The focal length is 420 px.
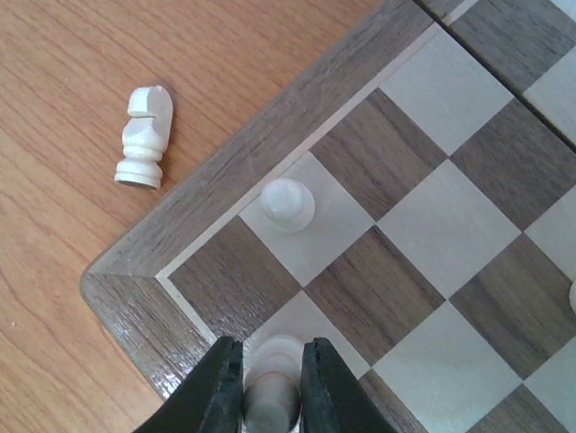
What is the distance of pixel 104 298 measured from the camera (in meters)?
0.133

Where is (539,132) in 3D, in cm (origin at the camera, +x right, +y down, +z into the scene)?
(7.5, -2.5, 12.8)

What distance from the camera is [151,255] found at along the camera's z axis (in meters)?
0.133

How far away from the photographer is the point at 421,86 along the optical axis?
0.131 meters

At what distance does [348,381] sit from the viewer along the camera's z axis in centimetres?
7.0

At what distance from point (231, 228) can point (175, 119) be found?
5.9cm

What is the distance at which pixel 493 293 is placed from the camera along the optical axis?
12.5 centimetres

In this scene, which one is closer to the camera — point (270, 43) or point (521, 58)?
point (521, 58)

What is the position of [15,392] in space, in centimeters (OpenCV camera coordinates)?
(-10.5, 6.8, 15.7)

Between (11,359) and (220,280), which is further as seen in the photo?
(11,359)

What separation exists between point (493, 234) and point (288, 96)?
0.075 metres

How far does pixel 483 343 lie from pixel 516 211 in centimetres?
4.0

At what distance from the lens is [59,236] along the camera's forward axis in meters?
0.162

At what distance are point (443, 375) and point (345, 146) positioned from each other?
7.4 centimetres

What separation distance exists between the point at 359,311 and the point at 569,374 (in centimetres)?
6.1

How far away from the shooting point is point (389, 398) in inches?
4.89

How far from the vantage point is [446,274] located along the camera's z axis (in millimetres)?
126

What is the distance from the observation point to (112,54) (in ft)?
0.549

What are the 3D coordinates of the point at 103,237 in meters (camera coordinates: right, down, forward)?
(-0.072, 0.008, 0.160)

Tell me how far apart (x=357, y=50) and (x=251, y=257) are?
2.90 inches
